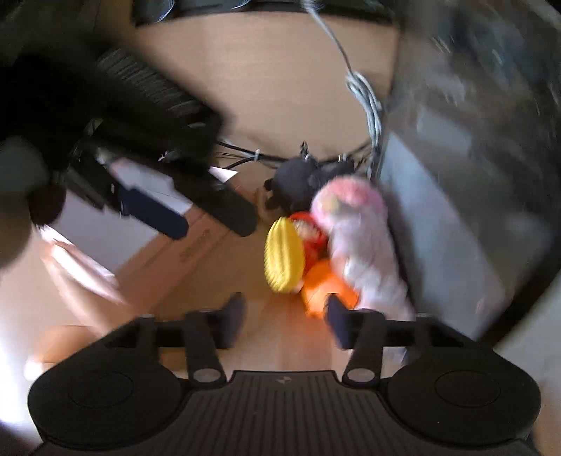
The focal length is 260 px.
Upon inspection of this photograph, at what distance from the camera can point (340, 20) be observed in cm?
31.6

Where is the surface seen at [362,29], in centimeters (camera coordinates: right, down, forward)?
(13.0, -34.4, 32.0)

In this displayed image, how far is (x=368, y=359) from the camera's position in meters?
0.063

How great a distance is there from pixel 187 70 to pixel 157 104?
459 millimetres

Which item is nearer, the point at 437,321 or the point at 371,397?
the point at 371,397

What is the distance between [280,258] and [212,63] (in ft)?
1.330

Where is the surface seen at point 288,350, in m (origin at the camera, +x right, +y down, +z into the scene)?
(0.003, 0.092, 0.196)

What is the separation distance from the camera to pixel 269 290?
248 millimetres

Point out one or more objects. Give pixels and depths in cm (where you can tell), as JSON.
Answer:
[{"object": "black plush", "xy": [294, 179], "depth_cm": 31.7}, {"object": "pink box", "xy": [101, 238]}, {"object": "pumpkin toy", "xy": [324, 290]}, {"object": "red doll", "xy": [312, 234], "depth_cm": 25.3}, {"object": "corn toy", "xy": [282, 259], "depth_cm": 19.8}]

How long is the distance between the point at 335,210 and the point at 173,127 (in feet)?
0.622

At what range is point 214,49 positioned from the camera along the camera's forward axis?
0.374 m

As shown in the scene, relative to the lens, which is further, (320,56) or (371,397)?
(320,56)

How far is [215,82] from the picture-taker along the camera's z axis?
413mm

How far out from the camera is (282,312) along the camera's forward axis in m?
0.228

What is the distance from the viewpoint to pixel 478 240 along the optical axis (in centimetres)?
13.5

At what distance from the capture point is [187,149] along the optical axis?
81 millimetres

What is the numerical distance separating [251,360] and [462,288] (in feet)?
0.537
